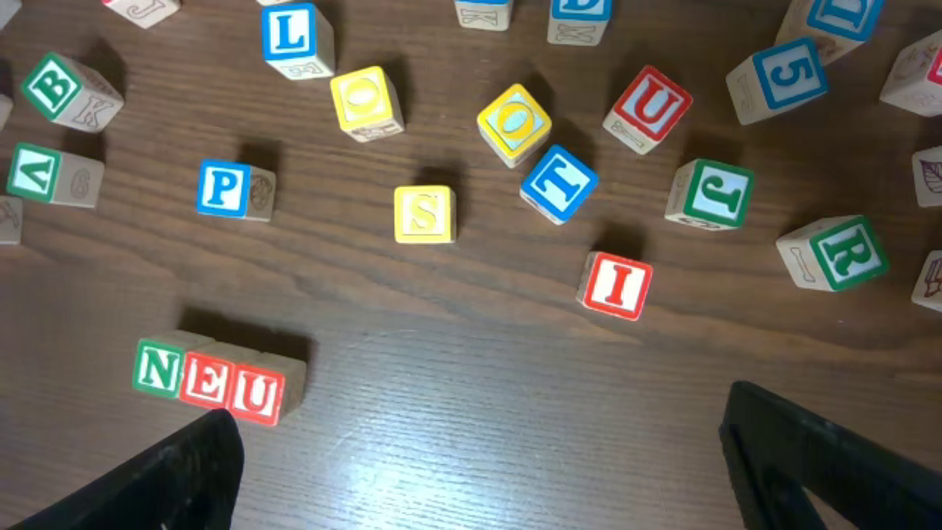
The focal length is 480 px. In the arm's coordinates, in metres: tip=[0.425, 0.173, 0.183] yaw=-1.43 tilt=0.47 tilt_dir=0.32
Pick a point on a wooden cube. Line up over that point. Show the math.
Wooden cube: pixel (66, 89)
Where the gripper would land: (496, 333)
Offset right in the picture: about -0.248 m
Offset up in the picture: about 0.140 m
Picture right, in the arm's axes = (cos(yaw), sin(yaw)) = (cos(-1.43), sin(-1.43)) = (0.140, -0.990)
Picture up, in the arm's axes = (-sin(yaw), cos(yaw)) = (0.990, 0.140)
Move = offset right * picture right + offset up * picture up = -0.248 * (0.140, -0.990) + 0.140 * (0.990, 0.140) = (0.104, 0.265) m
New position = tip + move = (0.425, 0.173) + (0.104, 0.265) = (0.529, 0.438) m
Length of the move = sqrt(0.104^2 + 0.265^2) = 0.285 m
Lined up to begin with (within 0.02 m)? 0.285 >= 0.02, so no
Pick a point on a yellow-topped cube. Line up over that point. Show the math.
Yellow-topped cube: pixel (364, 90)
Where the gripper would land: (496, 333)
Offset right in the picture: about -0.071 m
Offset up in the picture: about 0.133 m
Picture right, in the arm's axes = (cos(yaw), sin(yaw)) = (cos(-1.43), sin(-1.43)) = (0.140, -0.990)
Picture up, in the arm's axes = (-sin(yaw), cos(yaw)) = (0.990, 0.140)
Move = offset right * picture right + offset up * picture up = -0.071 * (0.140, -0.990) + 0.133 * (0.990, 0.140) = (0.122, 0.089) m
New position = tip + move = (0.425, 0.173) + (0.122, 0.089) = (0.547, 0.262) m
Length of the move = sqrt(0.122^2 + 0.089^2) = 0.151 m
Lined up to begin with (within 0.02 m)? 0.151 >= 0.02, so no
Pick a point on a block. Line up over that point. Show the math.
Block: pixel (652, 105)
Where the gripper would land: (496, 333)
Offset right in the picture: about 0.080 m
Offset up in the picture: about 0.121 m
Picture right, in the arm's axes = (cos(yaw), sin(yaw)) = (cos(-1.43), sin(-1.43)) = (0.140, -0.990)
Picture up, in the arm's axes = (-sin(yaw), cos(yaw)) = (0.990, 0.140)
Move = offset right * picture right + offset up * picture up = 0.080 * (0.140, -0.990) + 0.121 * (0.990, 0.140) = (0.131, -0.062) m
New position = tip + move = (0.425, 0.173) + (0.131, -0.062) = (0.556, 0.111) m
Length of the move = sqrt(0.131^2 + (-0.062)^2) = 0.145 m
Lined up to begin with (within 0.02 m)? 0.145 >= 0.02, so no
